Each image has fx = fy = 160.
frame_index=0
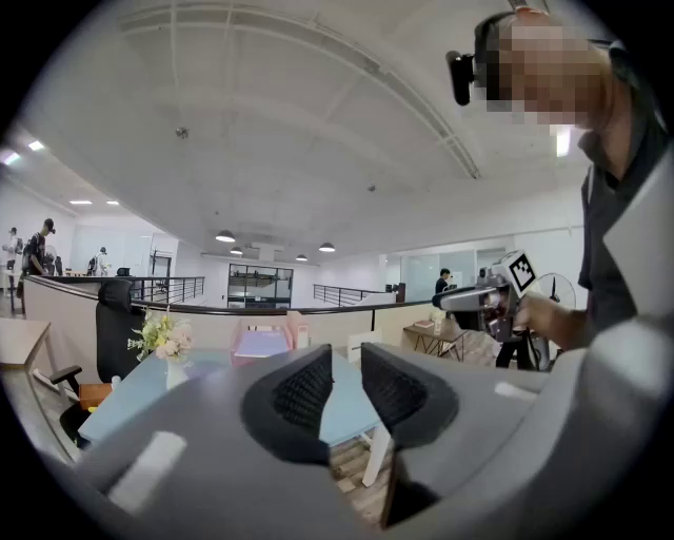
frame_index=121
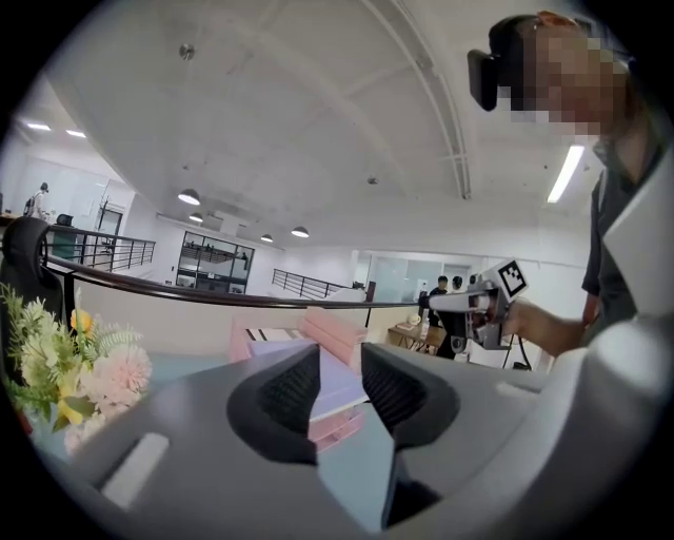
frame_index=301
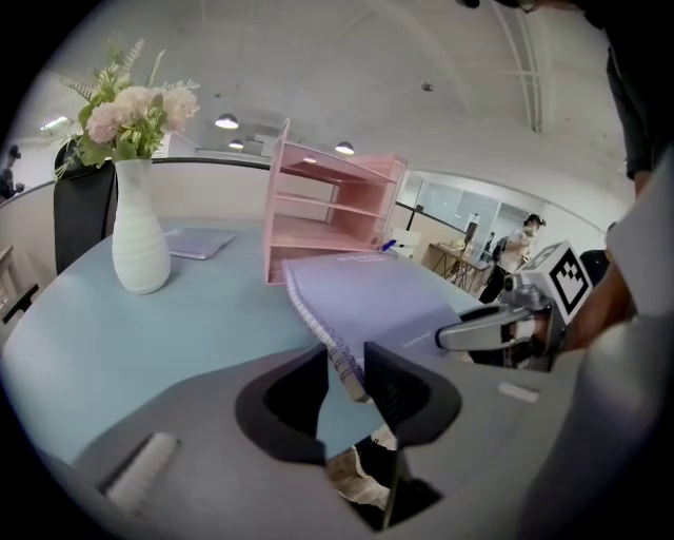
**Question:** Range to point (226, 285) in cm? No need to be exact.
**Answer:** 25 cm

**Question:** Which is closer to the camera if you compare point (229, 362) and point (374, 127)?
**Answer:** point (229, 362)

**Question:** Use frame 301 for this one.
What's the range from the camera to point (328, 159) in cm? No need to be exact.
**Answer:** 25 cm

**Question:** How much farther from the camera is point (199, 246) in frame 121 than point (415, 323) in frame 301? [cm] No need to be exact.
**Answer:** 501 cm

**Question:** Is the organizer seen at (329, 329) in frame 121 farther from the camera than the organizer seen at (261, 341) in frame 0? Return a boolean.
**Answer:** false

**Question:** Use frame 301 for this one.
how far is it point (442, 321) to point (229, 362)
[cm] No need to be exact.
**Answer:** 25 cm

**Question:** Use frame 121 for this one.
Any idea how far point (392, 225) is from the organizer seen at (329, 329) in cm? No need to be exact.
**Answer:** 395 cm

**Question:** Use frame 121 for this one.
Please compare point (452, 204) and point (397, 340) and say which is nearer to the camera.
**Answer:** point (397, 340)

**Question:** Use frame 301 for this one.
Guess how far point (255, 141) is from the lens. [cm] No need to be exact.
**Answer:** 462 cm

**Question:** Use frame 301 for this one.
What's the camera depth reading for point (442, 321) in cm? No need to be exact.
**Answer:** 16 cm

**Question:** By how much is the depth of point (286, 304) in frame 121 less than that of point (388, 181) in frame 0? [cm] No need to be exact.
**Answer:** 256 cm

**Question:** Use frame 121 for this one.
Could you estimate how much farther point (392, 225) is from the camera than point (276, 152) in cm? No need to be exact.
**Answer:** 108 cm

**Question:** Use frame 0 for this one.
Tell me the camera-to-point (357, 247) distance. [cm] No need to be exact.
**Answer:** 525 cm

